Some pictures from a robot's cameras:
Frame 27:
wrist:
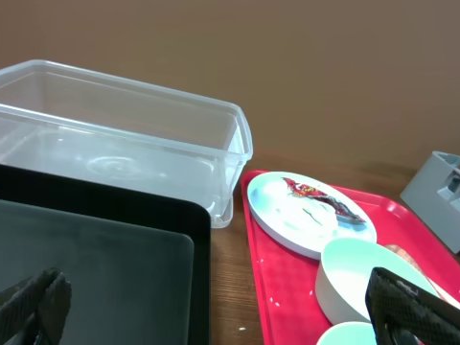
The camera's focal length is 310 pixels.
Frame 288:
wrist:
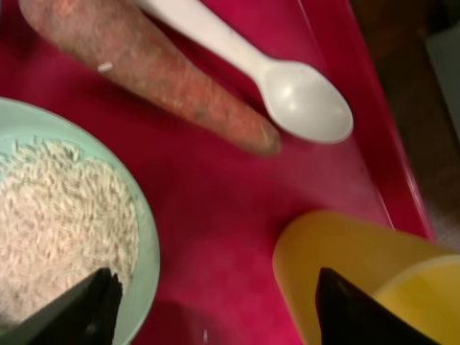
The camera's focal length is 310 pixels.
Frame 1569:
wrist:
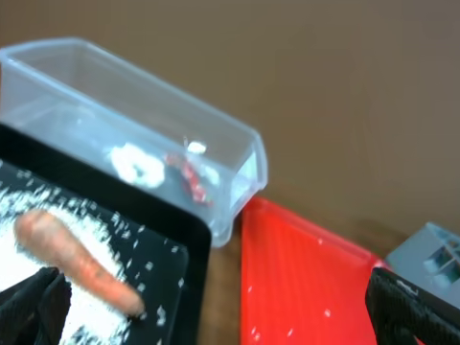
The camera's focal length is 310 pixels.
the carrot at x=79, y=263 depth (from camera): 24.3 centimetres
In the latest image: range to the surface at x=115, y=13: 52.7 centimetres
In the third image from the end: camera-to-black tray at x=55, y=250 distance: 28.7 centimetres
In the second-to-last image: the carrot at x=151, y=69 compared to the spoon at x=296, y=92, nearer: the carrot
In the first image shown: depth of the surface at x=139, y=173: 33.7 centimetres
